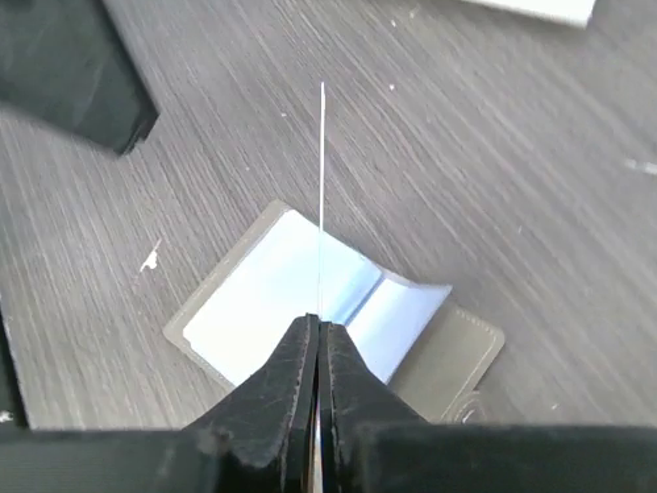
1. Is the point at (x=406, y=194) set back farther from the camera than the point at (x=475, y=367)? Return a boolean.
true
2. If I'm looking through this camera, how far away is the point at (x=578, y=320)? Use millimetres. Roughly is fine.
Looks like 287 mm.
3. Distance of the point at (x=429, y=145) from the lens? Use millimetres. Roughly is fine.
Roughly 350 mm.
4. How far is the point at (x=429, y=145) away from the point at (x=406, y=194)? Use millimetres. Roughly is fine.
Looks like 37 mm.
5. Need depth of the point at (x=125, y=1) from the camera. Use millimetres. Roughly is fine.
Estimated at 464 mm.
